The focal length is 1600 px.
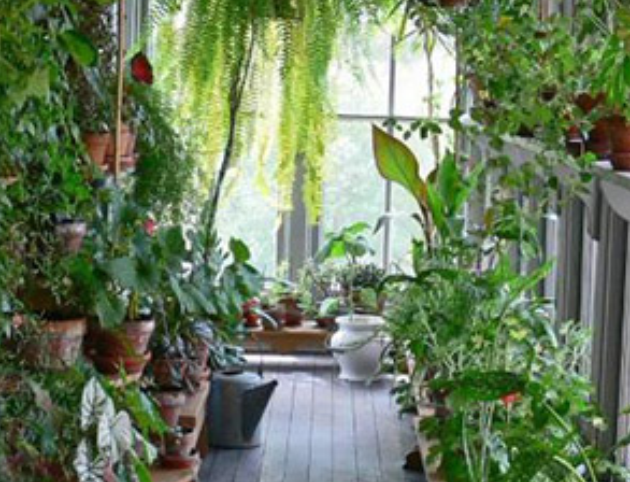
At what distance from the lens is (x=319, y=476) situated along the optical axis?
19.5 feet

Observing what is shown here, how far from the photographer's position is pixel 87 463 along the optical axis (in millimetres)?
3709

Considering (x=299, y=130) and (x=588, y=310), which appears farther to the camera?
(x=299, y=130)

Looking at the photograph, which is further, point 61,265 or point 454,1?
point 454,1

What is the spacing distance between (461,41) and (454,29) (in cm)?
10

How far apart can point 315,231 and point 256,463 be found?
2.52m

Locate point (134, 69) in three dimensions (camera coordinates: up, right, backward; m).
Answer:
(0.59, -0.62, -5.55)

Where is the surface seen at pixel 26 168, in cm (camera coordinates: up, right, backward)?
(18, -71, -399)

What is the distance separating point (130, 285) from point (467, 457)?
1.14 meters

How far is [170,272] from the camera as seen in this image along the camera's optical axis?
4.81 metres

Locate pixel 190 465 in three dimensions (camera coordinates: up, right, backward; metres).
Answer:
(-0.67, -0.37, -4.78)

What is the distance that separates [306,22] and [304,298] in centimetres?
210

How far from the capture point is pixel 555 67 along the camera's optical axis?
4.04 m

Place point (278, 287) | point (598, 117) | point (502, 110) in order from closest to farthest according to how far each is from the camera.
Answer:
1. point (598, 117)
2. point (502, 110)
3. point (278, 287)

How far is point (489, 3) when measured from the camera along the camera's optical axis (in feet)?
16.3

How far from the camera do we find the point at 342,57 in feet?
22.8

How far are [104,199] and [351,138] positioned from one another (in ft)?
13.2

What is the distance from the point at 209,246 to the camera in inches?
220

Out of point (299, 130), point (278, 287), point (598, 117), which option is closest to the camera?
point (598, 117)

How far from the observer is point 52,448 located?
365 centimetres

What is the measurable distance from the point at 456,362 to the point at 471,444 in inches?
24.9

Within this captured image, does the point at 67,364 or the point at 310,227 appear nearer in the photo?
the point at 67,364

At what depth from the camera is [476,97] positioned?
6.10 meters
